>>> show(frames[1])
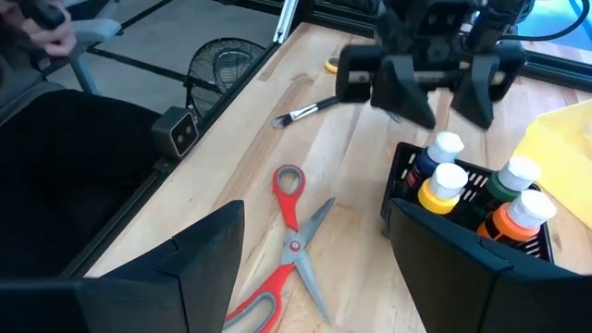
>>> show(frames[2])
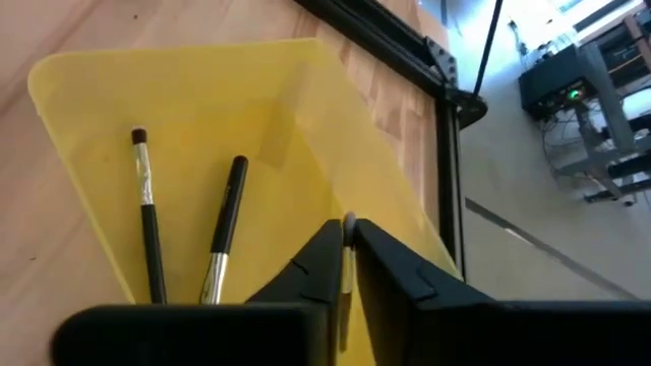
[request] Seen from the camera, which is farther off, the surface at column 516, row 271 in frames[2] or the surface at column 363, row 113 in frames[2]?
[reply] The surface at column 516, row 271 in frames[2]
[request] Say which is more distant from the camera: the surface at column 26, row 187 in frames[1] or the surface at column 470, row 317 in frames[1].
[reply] The surface at column 26, row 187 in frames[1]
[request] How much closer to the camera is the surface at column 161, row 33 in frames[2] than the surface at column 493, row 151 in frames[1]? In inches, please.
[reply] 6.9 in
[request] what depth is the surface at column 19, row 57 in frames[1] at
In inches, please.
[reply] 25.1 in
